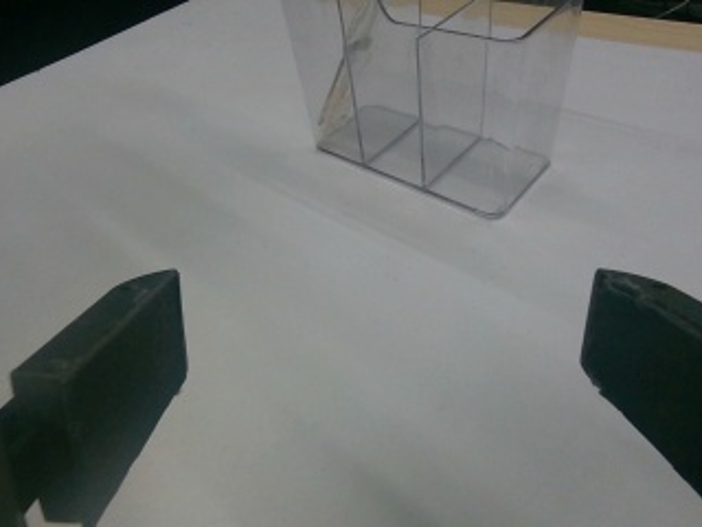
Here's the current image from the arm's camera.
Give me the range from the camera to the surface at 674,380. Tell me briefly.
Answer: 7.4 cm from the camera.
Distance of the surface at 180,367 relative to the surface at 472,200? Tell me briefly.
Answer: I get 17.9 cm.
Which of the surface at 231,273 and the surface at 180,367 is at the greater distance from the camera? Tell me briefly.
Answer: the surface at 231,273
camera to the surface at 472,200 distance pls
Tell me briefly.
Answer: That's 23.4 cm.
